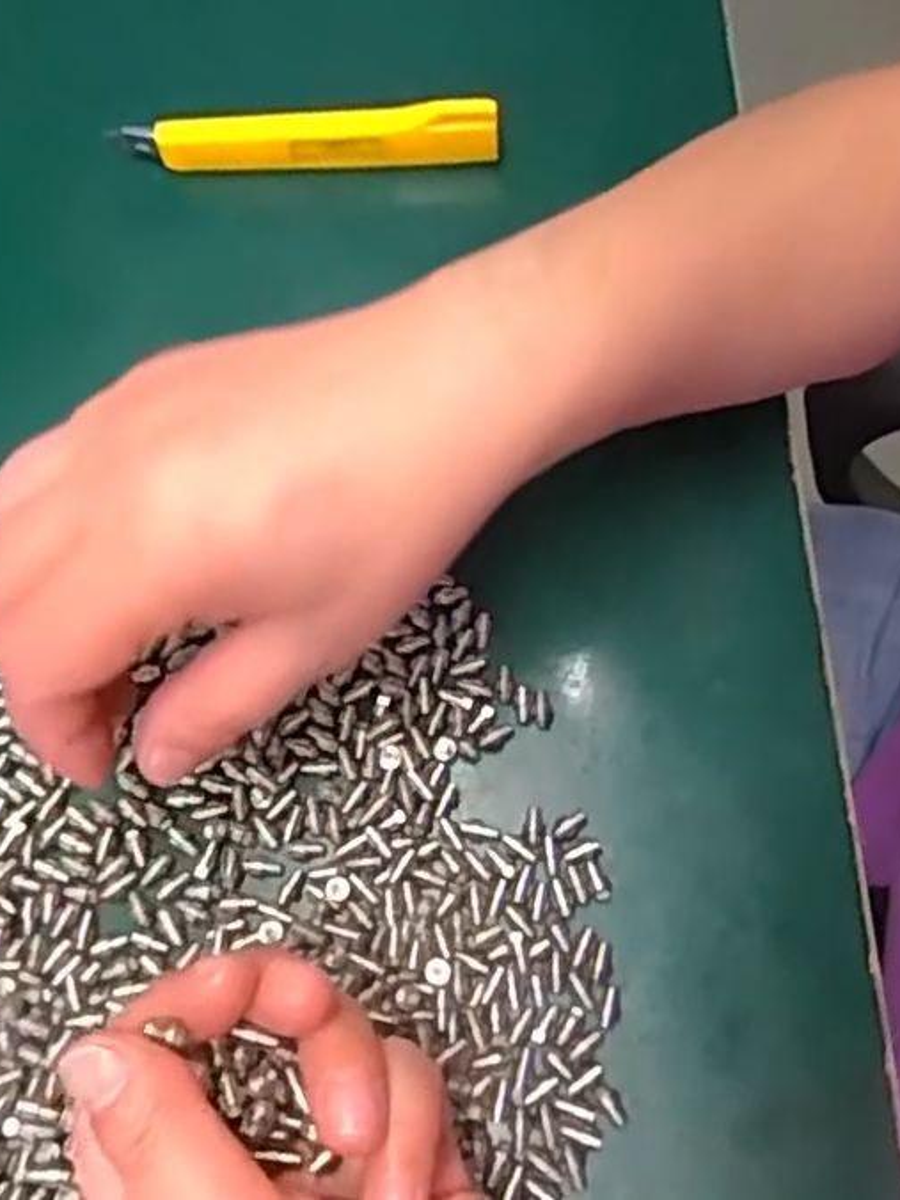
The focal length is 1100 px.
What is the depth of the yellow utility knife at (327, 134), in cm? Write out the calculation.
Edges: (110, 134), (500, 111)
Physical size across the line of sight ≈ 12.9 cm
Size in the image = √((500 − 110)² + (134 − 111)²) = 391 px
Depth = focal length × physical size ÷ size in the image = 1100 × 12.9 ÷ 391 = 36.3 cm
